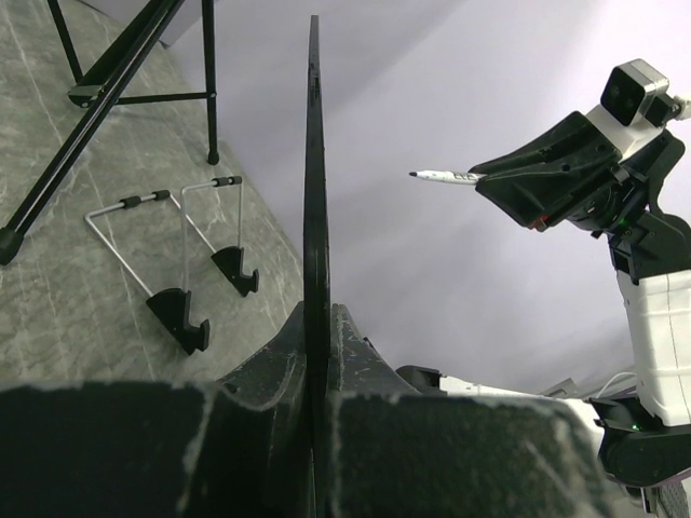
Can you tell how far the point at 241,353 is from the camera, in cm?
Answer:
50.3 centimeters.
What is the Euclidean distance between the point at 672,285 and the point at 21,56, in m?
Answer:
0.742 meters.
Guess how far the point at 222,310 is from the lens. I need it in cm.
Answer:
52.0 centimeters.
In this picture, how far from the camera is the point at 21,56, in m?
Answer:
0.456 meters.
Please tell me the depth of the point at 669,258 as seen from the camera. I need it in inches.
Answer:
17.1 inches.
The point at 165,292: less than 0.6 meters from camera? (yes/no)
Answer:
Yes.
